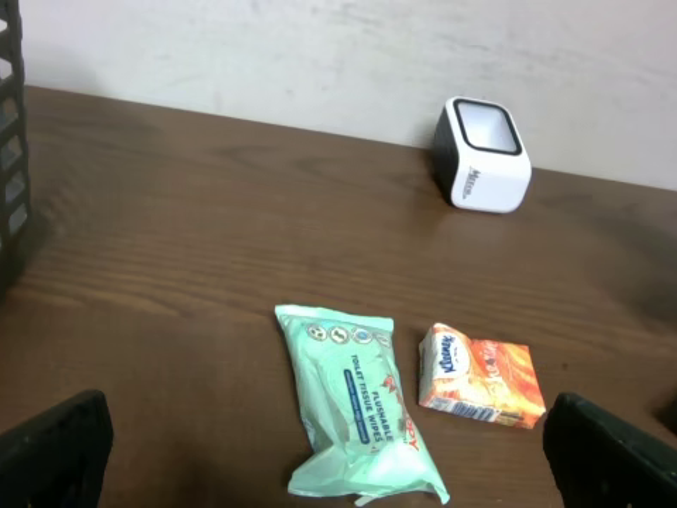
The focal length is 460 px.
Which side of the wipes packet at (370, 460), right or left in the image, would need padding to protect it from a sideways knock against the orange packet at (477, 380)?
Answer:
right
A cursor meant for the wipes packet at (370, 460) was placed on the orange packet at (477, 380) by mistake. Which direction, as seen in this photo, corrects it: left or right?
Answer:
left
Scanning this photo from bottom to top, which do you reach first, the wipes packet at (370, 460) or the orange packet at (477, 380)?
Answer:
the wipes packet
